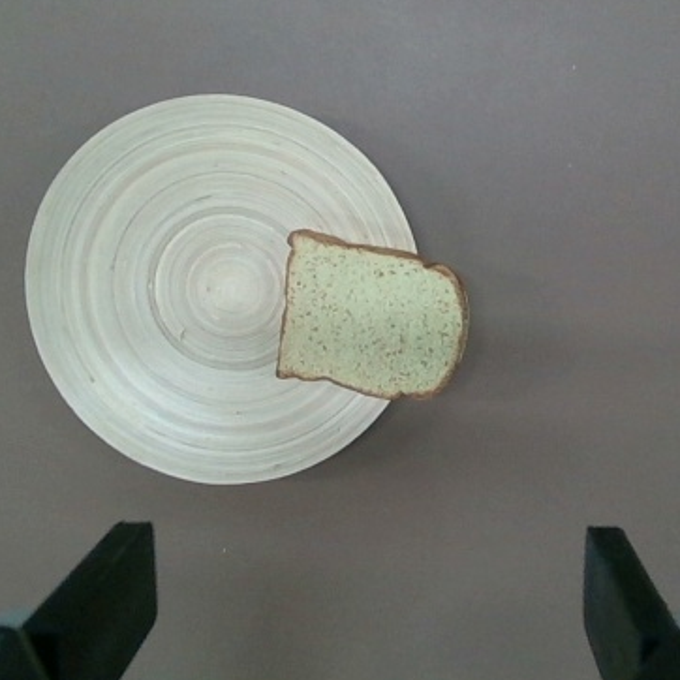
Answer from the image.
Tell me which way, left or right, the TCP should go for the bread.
left
